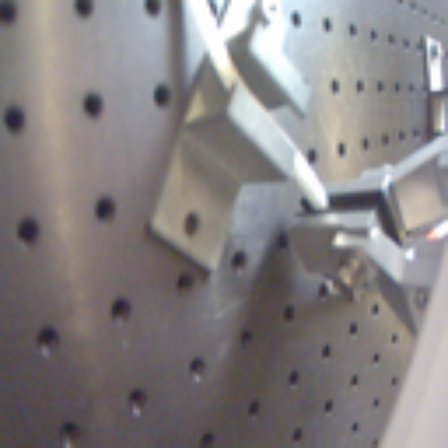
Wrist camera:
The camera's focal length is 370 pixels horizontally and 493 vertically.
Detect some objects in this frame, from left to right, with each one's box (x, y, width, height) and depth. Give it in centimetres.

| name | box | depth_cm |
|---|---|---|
| silver metal bracket | [150, 0, 176, 270] | 10.7 |
| silver metal bracket | [424, 35, 24, 101] | 24.3 |

